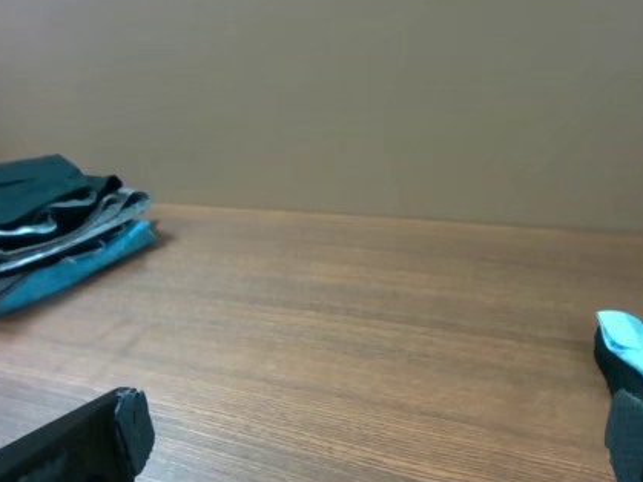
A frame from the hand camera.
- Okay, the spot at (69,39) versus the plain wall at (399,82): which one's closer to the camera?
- the plain wall at (399,82)
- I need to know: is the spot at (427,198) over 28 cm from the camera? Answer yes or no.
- yes
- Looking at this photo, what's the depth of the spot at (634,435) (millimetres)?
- 81 mm
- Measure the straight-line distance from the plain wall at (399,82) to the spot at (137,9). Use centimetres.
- 36.8 cm
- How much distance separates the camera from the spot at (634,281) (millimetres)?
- 447 mm
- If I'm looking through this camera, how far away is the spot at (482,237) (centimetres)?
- 57.1 cm
